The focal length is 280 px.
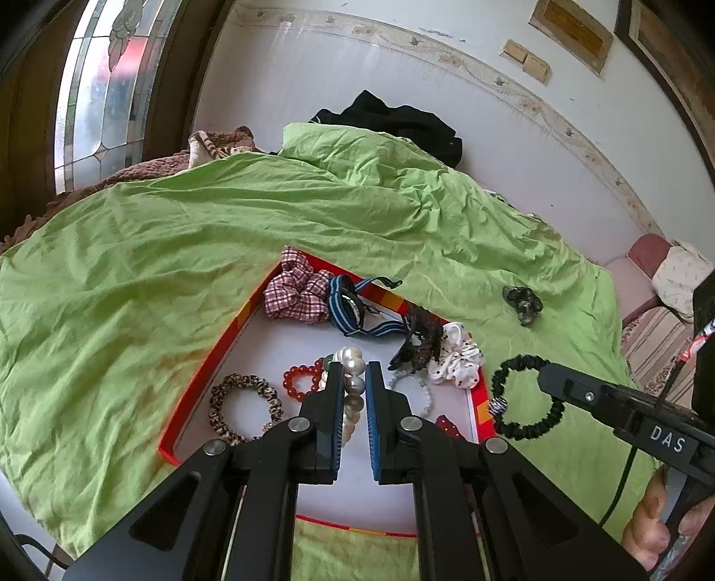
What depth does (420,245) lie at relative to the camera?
56.6 cm

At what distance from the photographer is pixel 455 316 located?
1.365 feet

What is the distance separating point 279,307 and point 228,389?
0.089 m

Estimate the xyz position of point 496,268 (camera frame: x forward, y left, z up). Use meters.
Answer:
(0.583, -0.331, 0.070)

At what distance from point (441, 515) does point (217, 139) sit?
755 mm

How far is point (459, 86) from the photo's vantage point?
2.049 ft

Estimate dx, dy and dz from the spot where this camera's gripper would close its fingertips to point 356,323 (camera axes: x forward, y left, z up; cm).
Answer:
(14.2, -0.1, 1.0)

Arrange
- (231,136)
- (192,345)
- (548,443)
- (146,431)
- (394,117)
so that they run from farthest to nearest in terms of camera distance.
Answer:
(394,117)
(231,136)
(548,443)
(192,345)
(146,431)

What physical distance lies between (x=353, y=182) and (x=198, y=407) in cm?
54.5

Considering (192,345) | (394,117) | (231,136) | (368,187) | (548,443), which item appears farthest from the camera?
(394,117)

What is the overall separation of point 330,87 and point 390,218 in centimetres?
57.7

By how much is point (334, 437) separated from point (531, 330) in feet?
1.869

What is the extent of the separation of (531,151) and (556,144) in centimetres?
11.1

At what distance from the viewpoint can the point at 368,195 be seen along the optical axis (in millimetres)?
511

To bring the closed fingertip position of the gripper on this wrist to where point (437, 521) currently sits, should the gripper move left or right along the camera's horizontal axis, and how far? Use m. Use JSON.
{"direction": "right", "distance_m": 0.018}

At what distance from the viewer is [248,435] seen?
16.5cm

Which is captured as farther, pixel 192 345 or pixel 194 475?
pixel 192 345

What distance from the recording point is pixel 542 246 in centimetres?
57.6

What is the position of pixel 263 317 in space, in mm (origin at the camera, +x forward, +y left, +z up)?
(256, 89, -18)

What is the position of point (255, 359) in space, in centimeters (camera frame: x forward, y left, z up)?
(21.8, 8.5, -5.1)

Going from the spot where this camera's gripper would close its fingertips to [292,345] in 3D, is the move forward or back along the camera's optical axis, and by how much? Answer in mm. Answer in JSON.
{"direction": "forward", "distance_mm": 116}

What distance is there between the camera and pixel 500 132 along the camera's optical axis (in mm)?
677

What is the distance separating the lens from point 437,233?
1.880ft

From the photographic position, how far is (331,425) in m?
0.081

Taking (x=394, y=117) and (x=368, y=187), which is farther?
(x=394, y=117)

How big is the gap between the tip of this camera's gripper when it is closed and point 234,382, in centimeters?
11.2

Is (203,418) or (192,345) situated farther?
(192,345)
